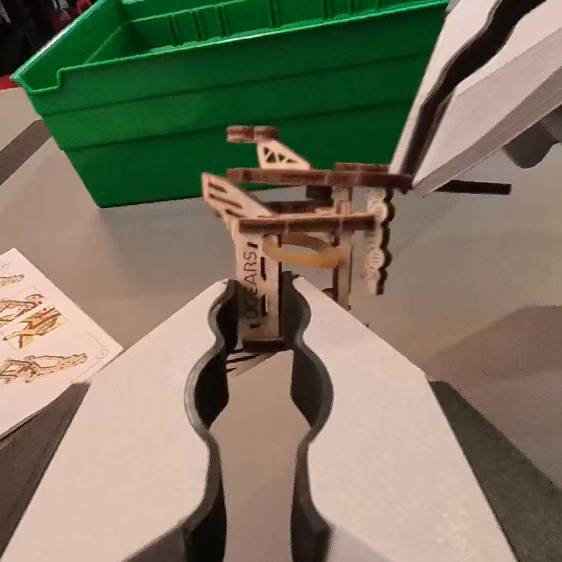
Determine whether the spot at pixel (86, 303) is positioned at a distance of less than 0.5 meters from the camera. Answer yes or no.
Yes
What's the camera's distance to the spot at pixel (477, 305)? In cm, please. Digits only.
25.9
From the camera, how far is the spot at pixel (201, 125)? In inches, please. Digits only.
13.6
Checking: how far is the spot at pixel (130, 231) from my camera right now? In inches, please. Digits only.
14.4
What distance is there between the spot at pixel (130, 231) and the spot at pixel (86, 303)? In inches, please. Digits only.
3.0
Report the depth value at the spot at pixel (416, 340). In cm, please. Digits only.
24.7
